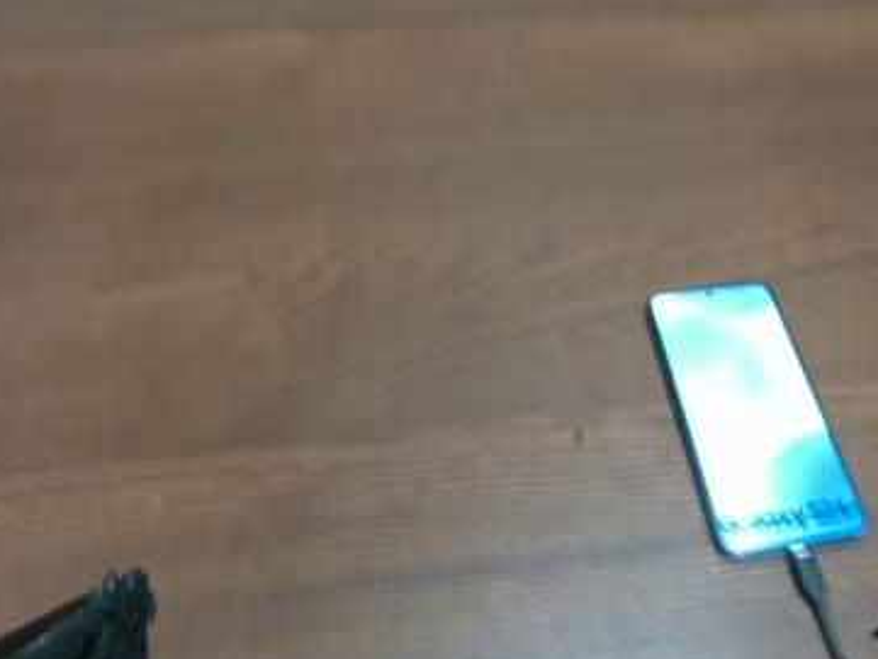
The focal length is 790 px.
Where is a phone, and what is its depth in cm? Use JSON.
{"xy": [781, 499], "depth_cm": 38.8}
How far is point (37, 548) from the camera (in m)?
0.37
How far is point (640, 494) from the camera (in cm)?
39.4
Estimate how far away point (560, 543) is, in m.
0.38
